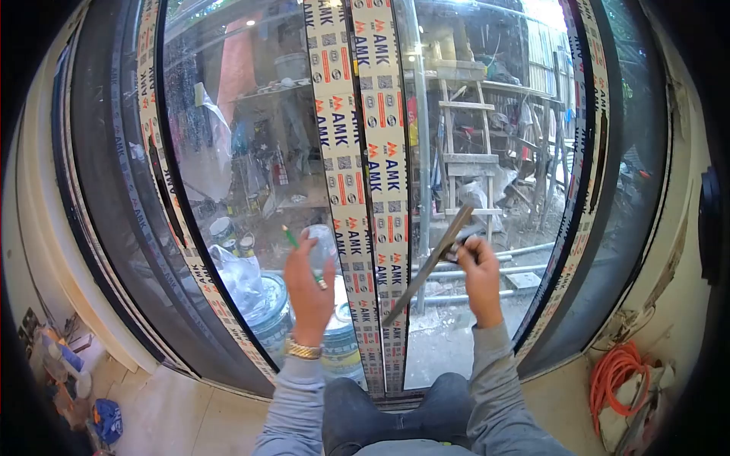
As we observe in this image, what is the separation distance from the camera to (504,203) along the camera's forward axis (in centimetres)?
254.2

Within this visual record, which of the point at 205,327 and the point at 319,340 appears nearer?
the point at 319,340

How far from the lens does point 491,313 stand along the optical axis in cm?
31.6

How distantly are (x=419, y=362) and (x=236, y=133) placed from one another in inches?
91.98

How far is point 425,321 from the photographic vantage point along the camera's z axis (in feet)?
4.629

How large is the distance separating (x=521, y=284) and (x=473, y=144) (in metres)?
1.565

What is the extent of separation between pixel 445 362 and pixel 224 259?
1220 mm

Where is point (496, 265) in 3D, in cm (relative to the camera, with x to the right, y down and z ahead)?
(22.2, 6.4, 33.6)

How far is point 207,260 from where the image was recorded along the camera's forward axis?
405 mm

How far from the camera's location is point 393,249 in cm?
44.4

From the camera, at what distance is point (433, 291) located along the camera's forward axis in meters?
1.638

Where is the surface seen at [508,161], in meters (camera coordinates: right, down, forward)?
(2.157, -0.962, 2.865)

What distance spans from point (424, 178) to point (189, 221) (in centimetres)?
92.2

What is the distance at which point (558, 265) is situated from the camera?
1.319ft

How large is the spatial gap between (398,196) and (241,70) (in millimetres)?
2079

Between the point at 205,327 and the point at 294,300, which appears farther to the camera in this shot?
the point at 205,327

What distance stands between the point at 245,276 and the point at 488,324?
2.419 feet

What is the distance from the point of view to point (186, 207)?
34.5 centimetres

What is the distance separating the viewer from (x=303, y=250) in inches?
13.95

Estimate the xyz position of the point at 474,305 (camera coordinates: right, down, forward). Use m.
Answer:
(0.184, 0.129, 0.336)

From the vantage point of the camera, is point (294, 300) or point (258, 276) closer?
point (294, 300)
